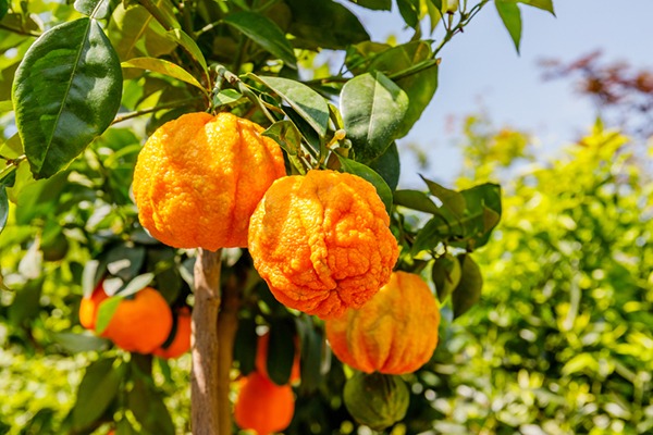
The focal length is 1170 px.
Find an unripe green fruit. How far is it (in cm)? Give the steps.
Location: (377, 399)
Edges: (344, 393), (407, 405)
Apparent span = sqrt((407 - 344)^2 + (405 - 393)^2) = 64 px
True span: about 4.6 cm
Distance from the camera = focal length * true span / apparent span = 1170 * 4.6 / 64 = 84.1 cm
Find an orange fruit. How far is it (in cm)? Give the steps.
Location: (204, 179)
Edges: (143, 225), (262, 131)
Apparent span = sqrt((262 - 143)^2 + (225 - 131)^2) = 152 px
True span: about 8.0 cm
Distance from the camera = focal length * true span / apparent span = 1170 * 8.0 / 152 = 61.6 cm
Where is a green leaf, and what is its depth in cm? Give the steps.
Location: (65, 94)
Edges: (38, 177), (88, 19)
Apparent span = sqrt((88 - 38)^2 + (177 - 19)^2) = 166 px
True span: about 8.2 cm
Distance from the camera = focal length * true span / apparent span = 1170 * 8.2 / 166 = 57.8 cm
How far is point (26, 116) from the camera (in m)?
0.57
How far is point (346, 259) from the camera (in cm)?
58.2
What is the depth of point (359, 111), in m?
0.63
